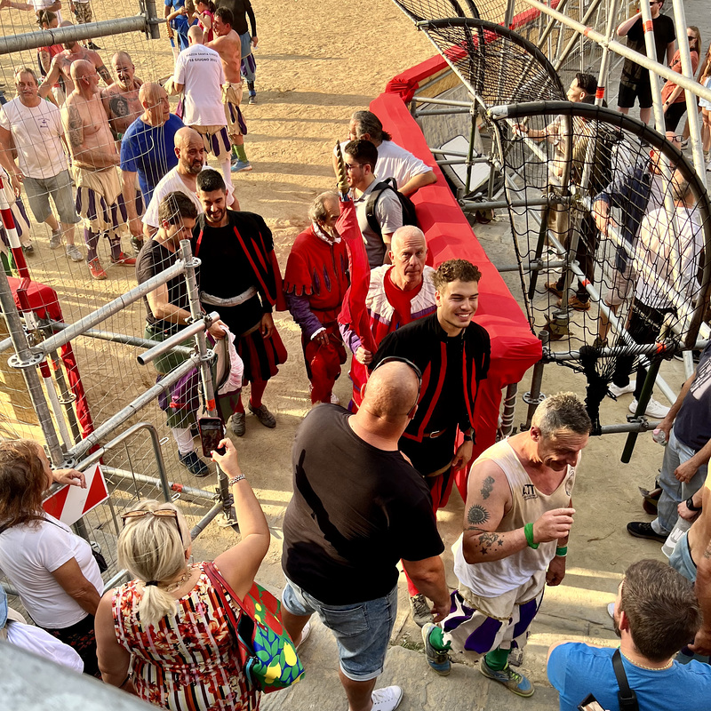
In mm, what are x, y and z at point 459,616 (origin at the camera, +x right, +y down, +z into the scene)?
(472, 1179, 3170)

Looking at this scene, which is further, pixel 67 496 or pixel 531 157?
pixel 531 157

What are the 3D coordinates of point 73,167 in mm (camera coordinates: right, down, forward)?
(-2753, -1834, 6840)

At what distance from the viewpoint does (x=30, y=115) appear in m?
6.47

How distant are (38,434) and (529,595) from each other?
2.97 m

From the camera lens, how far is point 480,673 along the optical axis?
3.45 meters

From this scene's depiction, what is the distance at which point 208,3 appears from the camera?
9.03 meters

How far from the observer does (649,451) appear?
487cm

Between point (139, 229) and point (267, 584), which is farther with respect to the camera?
point (139, 229)

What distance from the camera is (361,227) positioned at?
191 inches

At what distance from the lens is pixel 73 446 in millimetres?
3135

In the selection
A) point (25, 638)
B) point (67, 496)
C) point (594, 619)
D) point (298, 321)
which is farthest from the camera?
point (298, 321)

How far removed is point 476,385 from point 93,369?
3.41 m

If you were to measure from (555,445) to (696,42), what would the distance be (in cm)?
743

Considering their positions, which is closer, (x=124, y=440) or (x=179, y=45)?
(x=124, y=440)

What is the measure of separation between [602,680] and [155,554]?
4.58 ft

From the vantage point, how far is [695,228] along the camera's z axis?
14.0 feet

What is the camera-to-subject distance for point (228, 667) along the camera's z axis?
227cm

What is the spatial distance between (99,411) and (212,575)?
2.84 m

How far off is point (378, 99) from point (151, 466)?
438 centimetres

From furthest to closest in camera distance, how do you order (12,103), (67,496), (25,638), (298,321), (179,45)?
1. (179,45)
2. (12,103)
3. (298,321)
4. (67,496)
5. (25,638)

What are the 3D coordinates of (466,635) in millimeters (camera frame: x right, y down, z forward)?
(502, 1268, 3182)

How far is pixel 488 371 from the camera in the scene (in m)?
3.83
